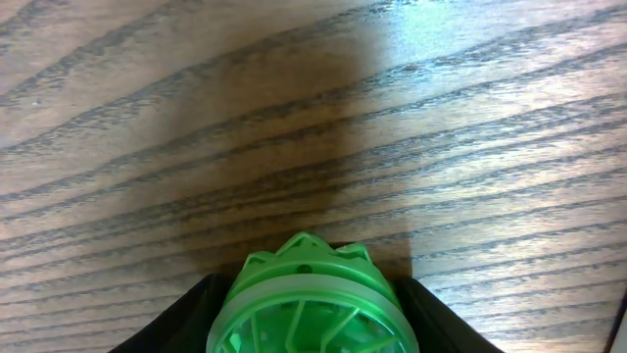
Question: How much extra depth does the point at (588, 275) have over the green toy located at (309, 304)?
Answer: About 0.8 inches.

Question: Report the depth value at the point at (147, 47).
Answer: About 3.0 inches.

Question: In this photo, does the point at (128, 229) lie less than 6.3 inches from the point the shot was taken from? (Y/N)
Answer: Y.

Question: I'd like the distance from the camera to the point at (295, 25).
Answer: About 2.9 inches.

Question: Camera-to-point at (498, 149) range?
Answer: About 3.3 inches.

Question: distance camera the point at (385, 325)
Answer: About 2.9 inches.

